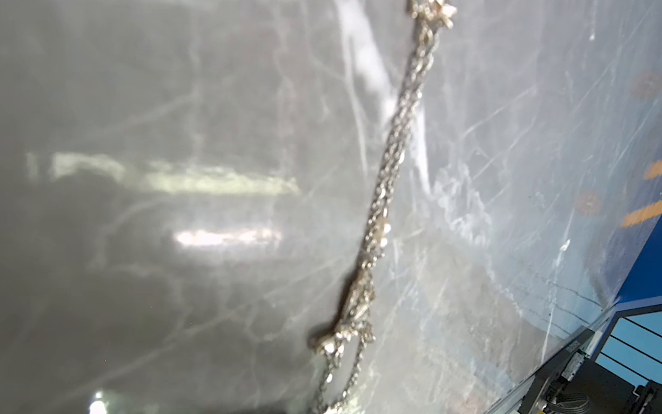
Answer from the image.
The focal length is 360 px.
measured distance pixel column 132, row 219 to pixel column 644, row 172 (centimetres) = 38
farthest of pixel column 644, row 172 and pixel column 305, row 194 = pixel column 644, row 172
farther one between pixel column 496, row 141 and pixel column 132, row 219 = pixel column 496, row 141
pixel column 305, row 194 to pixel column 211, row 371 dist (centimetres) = 4
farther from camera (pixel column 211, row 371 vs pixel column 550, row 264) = pixel column 550, row 264
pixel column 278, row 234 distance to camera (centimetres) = 7
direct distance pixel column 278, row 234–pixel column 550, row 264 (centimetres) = 20
